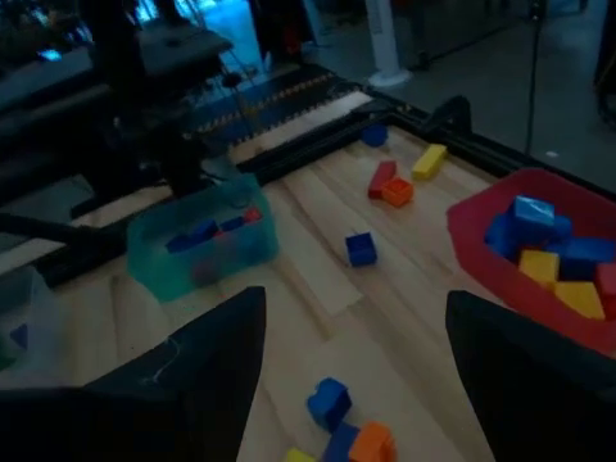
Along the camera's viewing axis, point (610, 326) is 29.0 cm out.
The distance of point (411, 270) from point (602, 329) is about 20.1 cm.
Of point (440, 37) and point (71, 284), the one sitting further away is point (440, 37).
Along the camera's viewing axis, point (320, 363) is 40.5 cm out.
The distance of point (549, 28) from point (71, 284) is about 363.4 cm.
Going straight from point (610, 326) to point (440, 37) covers 338.2 cm.
